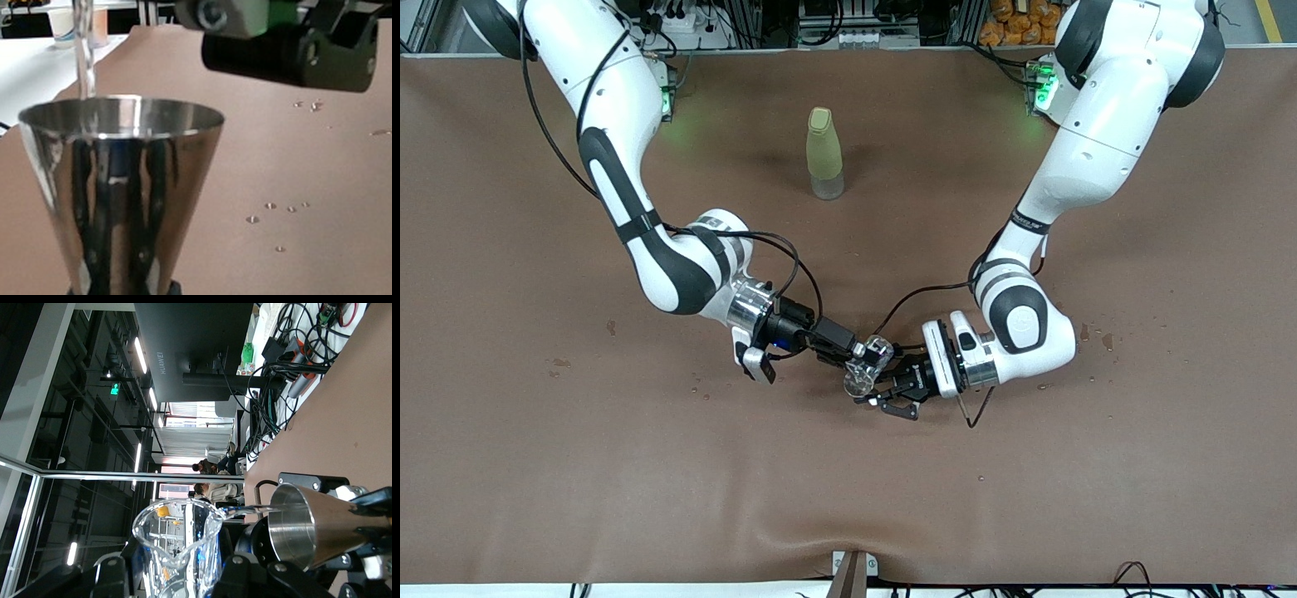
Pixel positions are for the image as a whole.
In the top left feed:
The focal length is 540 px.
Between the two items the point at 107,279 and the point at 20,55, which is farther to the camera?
the point at 20,55

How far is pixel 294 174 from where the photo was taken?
0.548m

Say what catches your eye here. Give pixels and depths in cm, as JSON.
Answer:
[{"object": "steel jigger", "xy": [119, 203], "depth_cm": 11.1}]

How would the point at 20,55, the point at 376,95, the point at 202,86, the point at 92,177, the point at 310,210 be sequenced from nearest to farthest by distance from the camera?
the point at 92,177, the point at 310,210, the point at 376,95, the point at 202,86, the point at 20,55

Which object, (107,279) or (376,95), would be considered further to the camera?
(376,95)

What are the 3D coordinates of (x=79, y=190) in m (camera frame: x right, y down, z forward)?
(-0.024, 0.009, 0.110)

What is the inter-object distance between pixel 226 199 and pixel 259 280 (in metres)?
0.125

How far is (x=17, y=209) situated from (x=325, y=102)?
440 mm

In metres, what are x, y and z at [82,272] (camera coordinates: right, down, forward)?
(-0.026, 0.028, 0.123)

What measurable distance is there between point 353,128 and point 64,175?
0.580 m

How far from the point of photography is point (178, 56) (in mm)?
1047

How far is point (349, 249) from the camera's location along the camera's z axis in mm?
423

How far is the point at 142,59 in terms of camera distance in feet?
3.414

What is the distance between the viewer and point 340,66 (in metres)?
0.213

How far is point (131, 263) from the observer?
0.392 feet

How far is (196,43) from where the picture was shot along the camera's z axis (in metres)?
1.147

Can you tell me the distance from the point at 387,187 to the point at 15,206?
0.350 meters

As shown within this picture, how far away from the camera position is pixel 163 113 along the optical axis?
5.70 inches
